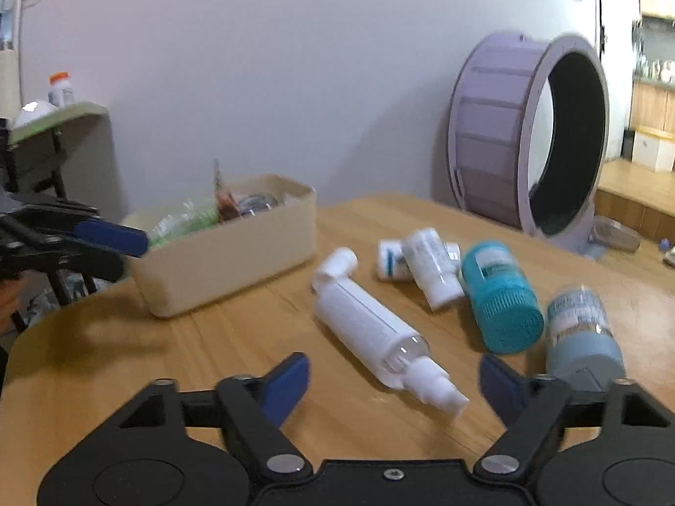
Prompt: Nudge the larger white bottle @ (x=387, y=345) a little rightward in the picture: are the teal bottle @ (x=504, y=303) and the larger white bottle @ (x=387, y=345) then further apart or closer together? Format: JSON
Response: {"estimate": "closer together"}

Prompt: Scanning the image right to left, which of the larger white bottle @ (x=387, y=345) or the teal bottle @ (x=504, y=303) would the arm reach last? Format: JSON
Response: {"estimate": "the larger white bottle"}

Prompt: Suppose the lens is sharp at the distance of the frosted cap @ (x=341, y=262). Is the larger white bottle @ (x=387, y=345) blurry from being behind the focus or in front of the focus? Format: JSON
Response: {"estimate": "in front of the focus"}

